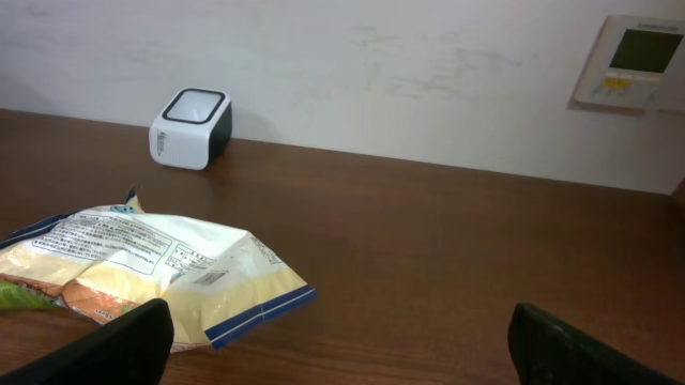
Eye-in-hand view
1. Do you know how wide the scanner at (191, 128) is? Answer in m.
About 0.12 metres
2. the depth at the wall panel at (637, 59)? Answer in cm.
About 51 centimetres
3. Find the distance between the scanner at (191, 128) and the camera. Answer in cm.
About 49 centimetres
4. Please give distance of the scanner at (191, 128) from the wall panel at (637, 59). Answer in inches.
About 26 inches
